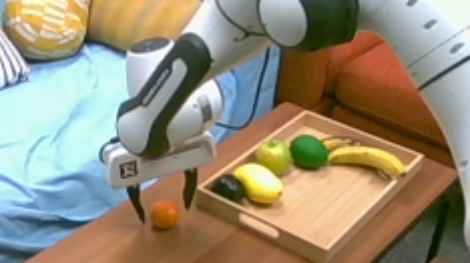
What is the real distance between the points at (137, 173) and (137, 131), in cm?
21.3
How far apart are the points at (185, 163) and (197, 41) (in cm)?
38.6
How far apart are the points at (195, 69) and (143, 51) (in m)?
0.208
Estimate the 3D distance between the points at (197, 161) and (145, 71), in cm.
22.7
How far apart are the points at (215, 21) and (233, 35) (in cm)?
3.0
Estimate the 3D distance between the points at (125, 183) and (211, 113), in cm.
23.3
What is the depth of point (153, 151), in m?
1.187
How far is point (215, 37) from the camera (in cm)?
104.0
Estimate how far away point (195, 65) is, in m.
1.058
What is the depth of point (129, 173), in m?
1.377
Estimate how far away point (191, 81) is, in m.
1.075
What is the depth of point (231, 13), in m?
1.017
